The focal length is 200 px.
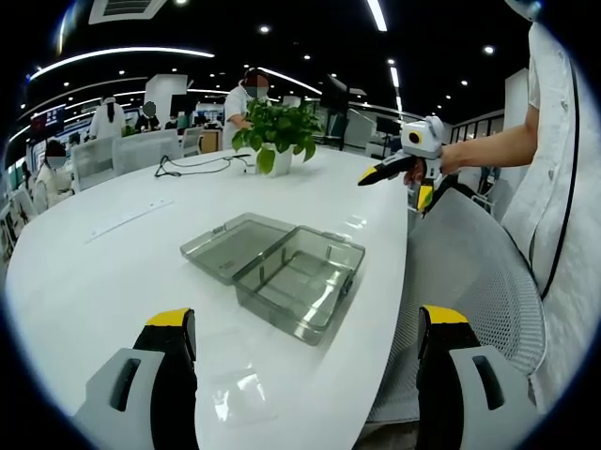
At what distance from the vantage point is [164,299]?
0.20 meters

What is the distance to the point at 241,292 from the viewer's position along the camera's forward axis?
0.667ft

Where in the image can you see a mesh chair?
(469, 273)

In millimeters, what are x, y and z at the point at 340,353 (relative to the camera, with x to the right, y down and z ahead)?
(38, 140, 178)

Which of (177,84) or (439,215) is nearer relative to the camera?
(439,215)

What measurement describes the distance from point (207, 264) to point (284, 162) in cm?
57.6

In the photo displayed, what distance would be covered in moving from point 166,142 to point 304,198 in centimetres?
98.5

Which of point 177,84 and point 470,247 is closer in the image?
point 470,247

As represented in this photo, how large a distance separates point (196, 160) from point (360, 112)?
561.7 centimetres

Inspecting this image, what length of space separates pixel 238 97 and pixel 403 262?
5.316ft

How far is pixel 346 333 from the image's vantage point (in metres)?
0.20

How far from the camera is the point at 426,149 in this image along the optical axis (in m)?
0.29

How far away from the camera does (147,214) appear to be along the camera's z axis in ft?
1.23

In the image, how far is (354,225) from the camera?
17.74 inches

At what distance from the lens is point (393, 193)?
751mm

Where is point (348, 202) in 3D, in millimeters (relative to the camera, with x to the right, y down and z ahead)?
(131, -62, 575)

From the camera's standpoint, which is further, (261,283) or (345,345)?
(261,283)

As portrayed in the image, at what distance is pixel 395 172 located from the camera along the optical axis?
363 mm
